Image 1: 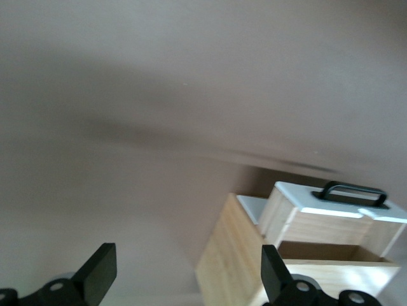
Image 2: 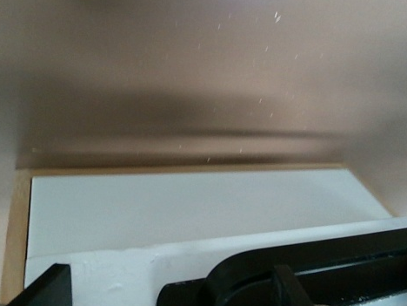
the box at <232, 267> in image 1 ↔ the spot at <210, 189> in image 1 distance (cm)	16.7
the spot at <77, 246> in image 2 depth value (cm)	21.5
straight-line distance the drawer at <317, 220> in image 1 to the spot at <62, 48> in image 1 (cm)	56.3
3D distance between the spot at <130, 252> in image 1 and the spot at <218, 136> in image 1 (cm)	33.4
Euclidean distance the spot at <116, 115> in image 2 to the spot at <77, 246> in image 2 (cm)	10.0
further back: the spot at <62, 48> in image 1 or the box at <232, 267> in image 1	box at <232, 267> in image 1
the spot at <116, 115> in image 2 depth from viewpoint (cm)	25.9
